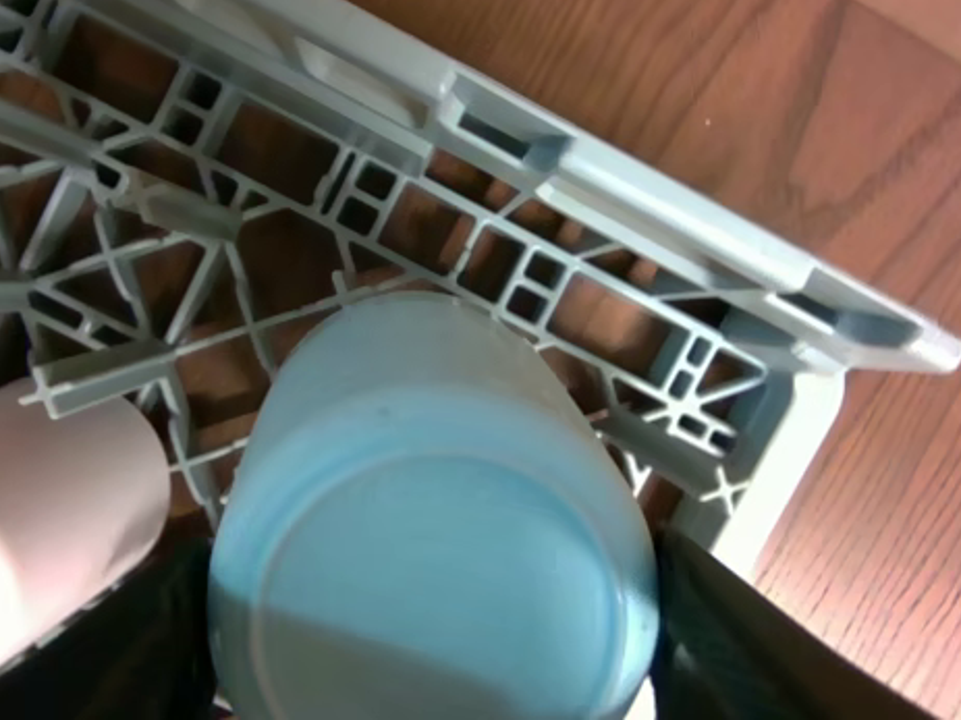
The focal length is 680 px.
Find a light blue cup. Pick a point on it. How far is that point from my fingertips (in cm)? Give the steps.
Where the fingertips would meet: pixel (415, 591), depth ≈ 9.5 cm
Light blue cup: pixel (434, 588), depth ≈ 8.1 cm
Ahead = object depth - fingertip depth = 8.1 - 9.5 = -1.4 cm
Right of the fingertips ≈ 0.2 cm
Down from the fingertips ≈ -0.5 cm
Distance = √(ahead² + right² + down²) = √((-1.4)² + 0.2² + (-0.5)²) = 1.5 cm
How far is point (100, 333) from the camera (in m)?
0.239
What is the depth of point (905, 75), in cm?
25.9
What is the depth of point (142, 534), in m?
0.216
